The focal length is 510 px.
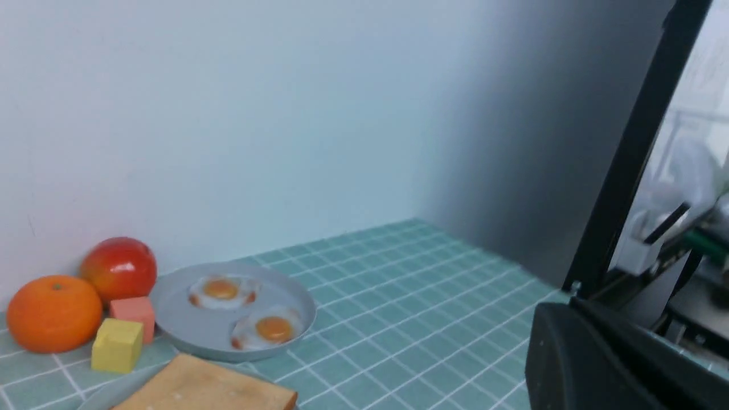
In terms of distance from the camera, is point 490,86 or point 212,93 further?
point 490,86

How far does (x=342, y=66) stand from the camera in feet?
2.603

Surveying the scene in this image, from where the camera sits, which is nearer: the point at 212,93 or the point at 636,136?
the point at 212,93

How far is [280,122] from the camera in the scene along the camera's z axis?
742mm

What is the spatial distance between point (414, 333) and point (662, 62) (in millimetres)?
603

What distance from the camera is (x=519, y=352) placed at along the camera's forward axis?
2.412 feet

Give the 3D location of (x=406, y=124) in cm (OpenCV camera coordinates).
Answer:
(7.2, -16.4, 97.5)

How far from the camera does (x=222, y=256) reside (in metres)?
0.751

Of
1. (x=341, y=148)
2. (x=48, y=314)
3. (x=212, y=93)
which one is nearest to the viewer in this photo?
(x=48, y=314)

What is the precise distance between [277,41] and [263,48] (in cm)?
2.4

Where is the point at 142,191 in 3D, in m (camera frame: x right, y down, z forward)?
(-0.271, -0.024, 0.620)

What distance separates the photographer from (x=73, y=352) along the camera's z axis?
1.702ft

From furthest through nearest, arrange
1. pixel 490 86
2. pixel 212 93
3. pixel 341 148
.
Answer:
pixel 490 86
pixel 341 148
pixel 212 93

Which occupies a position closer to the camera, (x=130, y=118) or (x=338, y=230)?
(x=130, y=118)

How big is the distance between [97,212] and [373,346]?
36.8 centimetres

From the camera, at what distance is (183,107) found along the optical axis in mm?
619

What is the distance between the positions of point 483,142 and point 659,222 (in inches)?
16.01

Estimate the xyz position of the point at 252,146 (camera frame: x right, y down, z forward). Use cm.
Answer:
(-16.3, -9.1, 72.0)

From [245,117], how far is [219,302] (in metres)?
0.248

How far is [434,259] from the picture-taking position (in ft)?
3.350

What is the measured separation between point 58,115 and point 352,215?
526 mm

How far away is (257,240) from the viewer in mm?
792

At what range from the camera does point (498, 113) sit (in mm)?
1222
